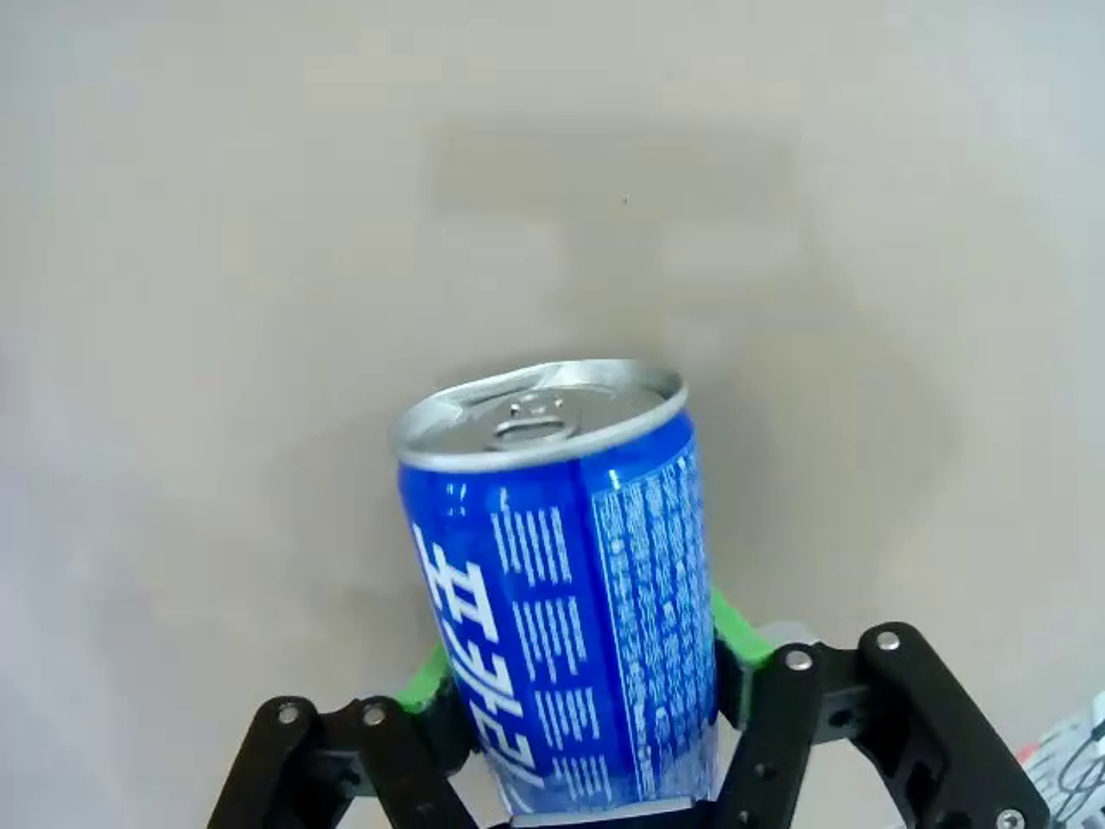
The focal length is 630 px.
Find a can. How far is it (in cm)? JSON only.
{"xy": [549, 487], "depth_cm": 9.2}
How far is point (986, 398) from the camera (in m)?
0.138
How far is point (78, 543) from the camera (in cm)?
14.5
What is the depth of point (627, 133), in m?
0.119
